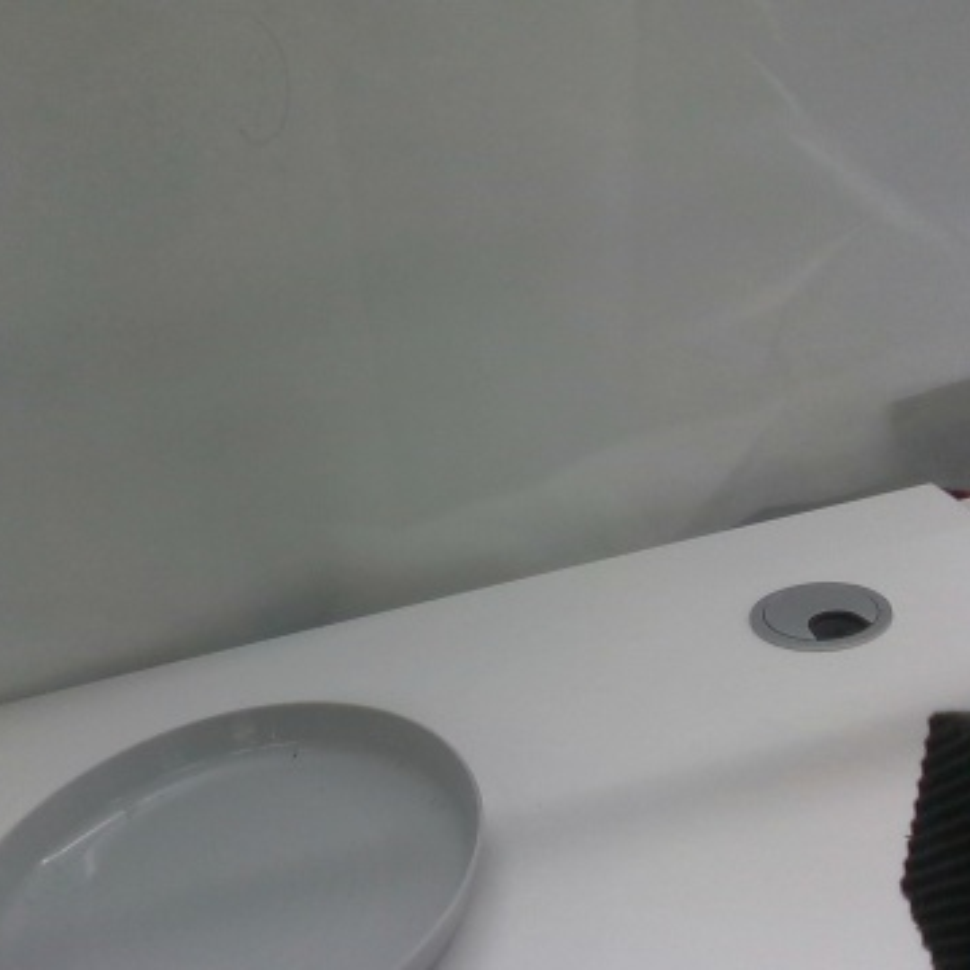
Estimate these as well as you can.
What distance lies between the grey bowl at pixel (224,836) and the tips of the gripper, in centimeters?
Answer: 36.3 centimeters
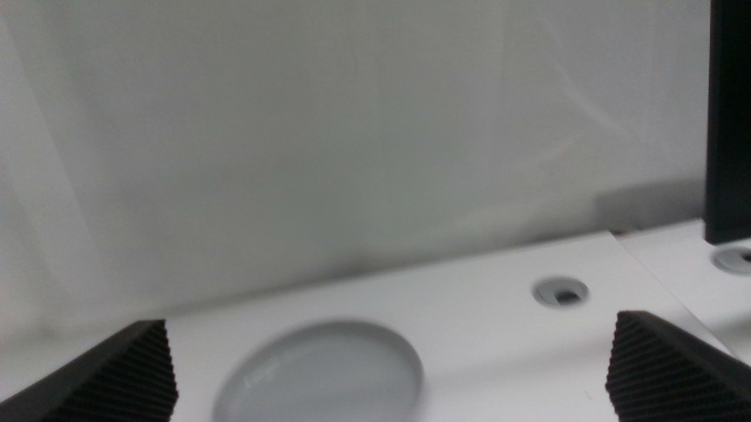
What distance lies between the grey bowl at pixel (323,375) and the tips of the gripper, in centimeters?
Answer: 39.8 centimeters
